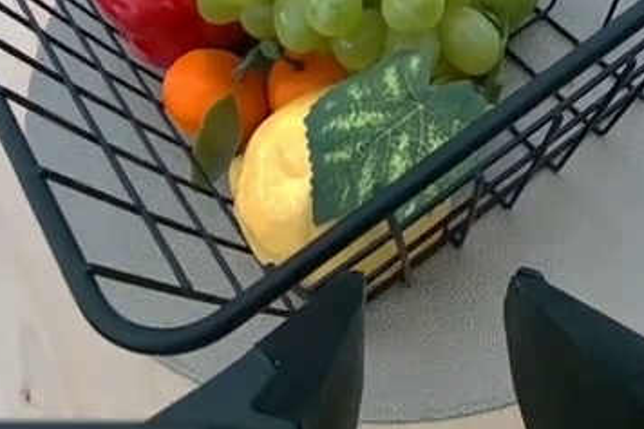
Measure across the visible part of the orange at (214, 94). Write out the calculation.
Physical span ≈ 4.1 cm
Edges: (162, 85), (266, 103)
Apparent span = √((266 - 162)² + (103 - 85)²) = 106 px
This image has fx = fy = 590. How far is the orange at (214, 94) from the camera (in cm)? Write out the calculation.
Distance from the camera = focal length × physical span / apparent span = 590 × 4.1 / 106 = 22.8 cm
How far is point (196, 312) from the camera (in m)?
0.240
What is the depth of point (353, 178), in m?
0.160
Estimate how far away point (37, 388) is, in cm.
24.0
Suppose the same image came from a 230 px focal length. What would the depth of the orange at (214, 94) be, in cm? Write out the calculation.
Distance from the camera = focal length × physical span / apparent span = 230 × 4.1 / 106 = 8.9 cm
